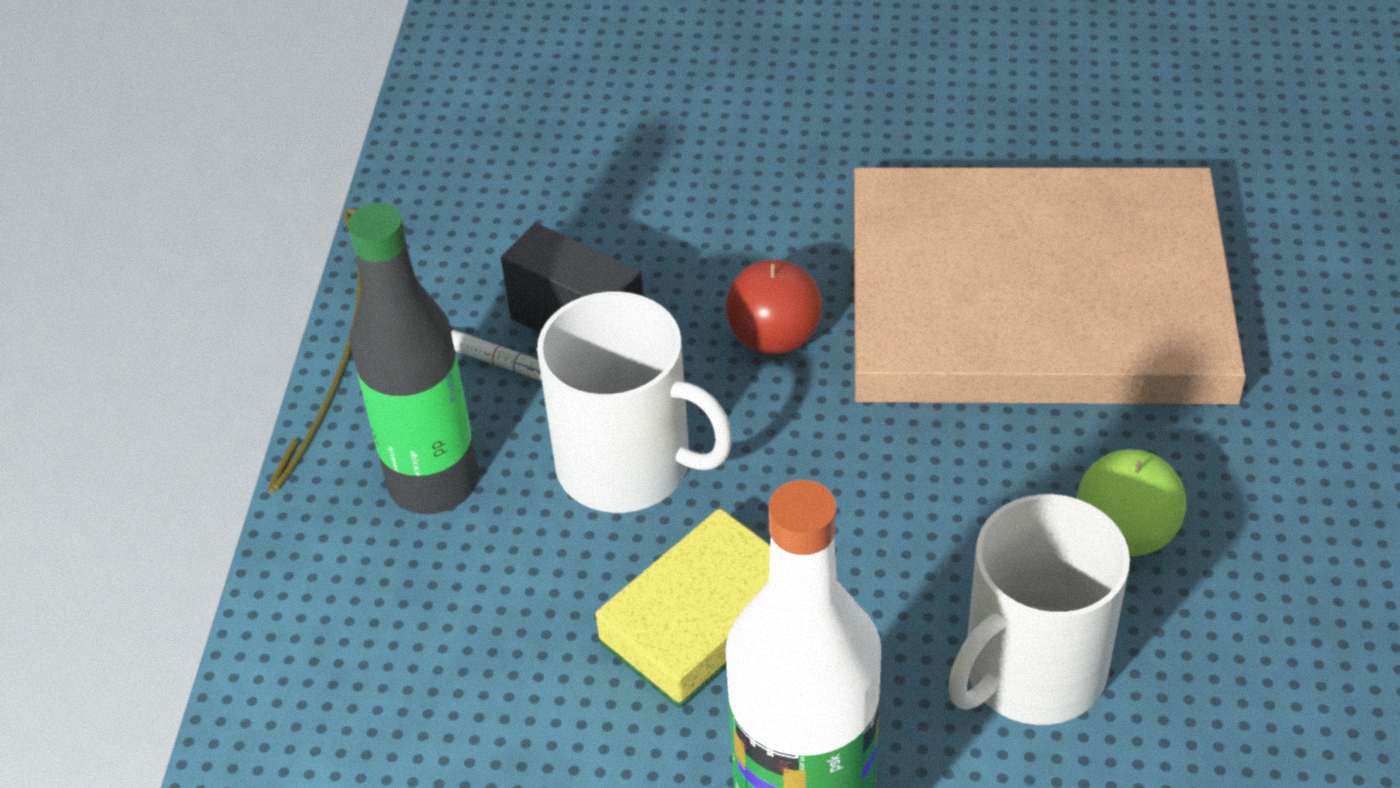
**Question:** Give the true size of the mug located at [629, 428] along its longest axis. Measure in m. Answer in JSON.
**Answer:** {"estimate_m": 0.14}

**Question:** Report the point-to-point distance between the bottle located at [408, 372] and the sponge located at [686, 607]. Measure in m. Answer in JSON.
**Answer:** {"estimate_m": 0.21}

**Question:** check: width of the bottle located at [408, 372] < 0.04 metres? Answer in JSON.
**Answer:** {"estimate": false}

